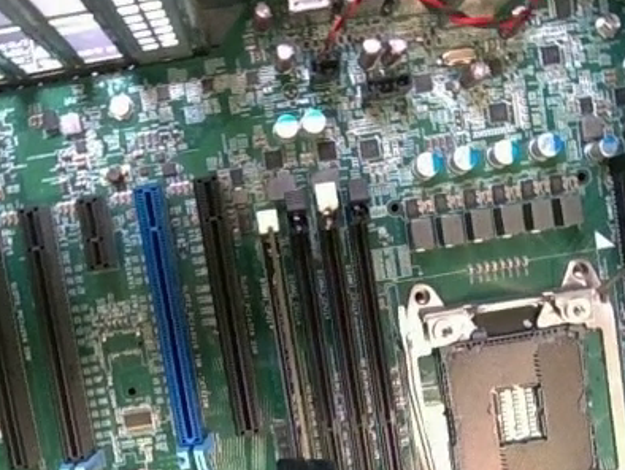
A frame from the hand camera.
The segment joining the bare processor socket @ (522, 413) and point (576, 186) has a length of eighty-two millimetres.
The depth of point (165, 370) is two hundred seven millimetres.
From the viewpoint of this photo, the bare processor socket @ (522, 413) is two hundred twenty-four millimetres away.
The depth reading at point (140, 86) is two hundred twenty-one millimetres.
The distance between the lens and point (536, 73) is two hundred thirty-one millimetres.
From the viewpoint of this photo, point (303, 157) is two hundred twenty-two millimetres away.
